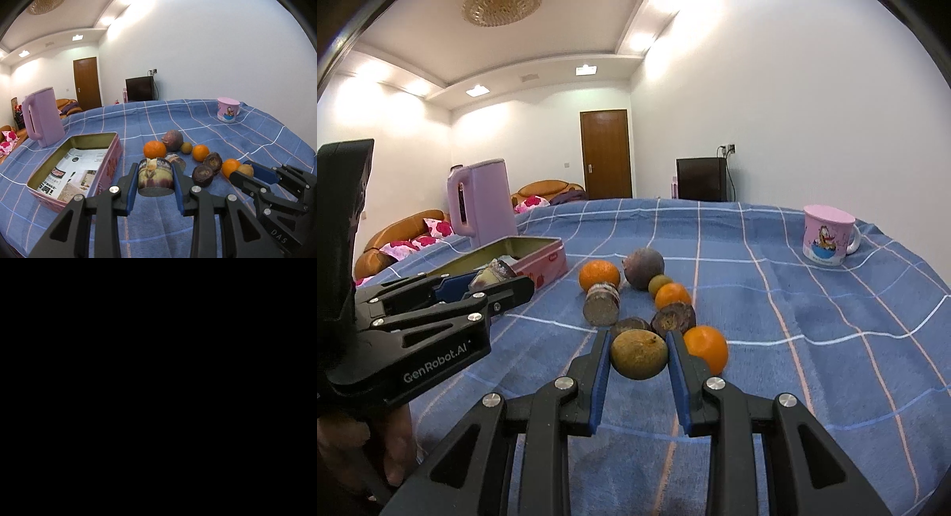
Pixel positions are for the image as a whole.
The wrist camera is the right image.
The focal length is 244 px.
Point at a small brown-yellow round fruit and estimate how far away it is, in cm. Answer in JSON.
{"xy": [639, 354], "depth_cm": 10.1}
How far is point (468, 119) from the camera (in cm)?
309.3
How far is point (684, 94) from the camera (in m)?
1.932
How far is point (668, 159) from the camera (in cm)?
273.4
